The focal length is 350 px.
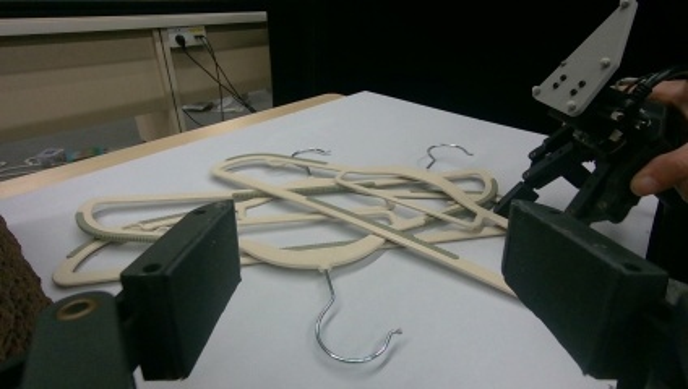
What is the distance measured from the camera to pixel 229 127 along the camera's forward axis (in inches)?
23.16

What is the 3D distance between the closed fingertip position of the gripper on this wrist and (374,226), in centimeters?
20.4

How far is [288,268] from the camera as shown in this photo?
0.280 m

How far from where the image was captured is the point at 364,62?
1.355m

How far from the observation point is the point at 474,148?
19.52 inches

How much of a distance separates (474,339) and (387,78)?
3.898 ft

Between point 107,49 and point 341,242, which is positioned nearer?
point 341,242

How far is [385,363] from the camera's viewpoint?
0.213 meters

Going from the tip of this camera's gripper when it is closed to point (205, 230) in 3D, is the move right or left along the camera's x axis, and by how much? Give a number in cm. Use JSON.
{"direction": "left", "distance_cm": 4.2}

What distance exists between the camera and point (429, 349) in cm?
22.2

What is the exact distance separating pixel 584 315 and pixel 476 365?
16.4 cm

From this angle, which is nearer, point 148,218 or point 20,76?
point 148,218

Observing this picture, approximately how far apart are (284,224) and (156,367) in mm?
263

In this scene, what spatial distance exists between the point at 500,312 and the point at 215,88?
5.895 feet

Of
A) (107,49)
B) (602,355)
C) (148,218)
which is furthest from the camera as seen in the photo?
(107,49)

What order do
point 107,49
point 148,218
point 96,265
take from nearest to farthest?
point 96,265
point 148,218
point 107,49

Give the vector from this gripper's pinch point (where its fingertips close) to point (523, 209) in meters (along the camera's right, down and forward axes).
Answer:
(0.038, -0.003, -0.020)

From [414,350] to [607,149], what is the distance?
0.204 meters

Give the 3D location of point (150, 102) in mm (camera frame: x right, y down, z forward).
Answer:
(-879, -417, 1587)

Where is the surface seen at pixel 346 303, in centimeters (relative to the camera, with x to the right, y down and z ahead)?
(0.2, 7.8, 25.1)

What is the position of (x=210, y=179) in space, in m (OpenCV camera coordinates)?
(-0.152, -0.018, 0.400)

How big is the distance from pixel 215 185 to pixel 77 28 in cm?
139.9

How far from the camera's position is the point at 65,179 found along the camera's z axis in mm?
423

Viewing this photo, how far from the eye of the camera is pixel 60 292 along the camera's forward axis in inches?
9.87

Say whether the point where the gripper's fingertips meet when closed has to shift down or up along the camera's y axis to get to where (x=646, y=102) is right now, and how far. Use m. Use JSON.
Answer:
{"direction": "up", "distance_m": 0.072}

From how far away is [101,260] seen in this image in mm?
281

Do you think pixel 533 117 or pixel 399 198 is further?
pixel 533 117
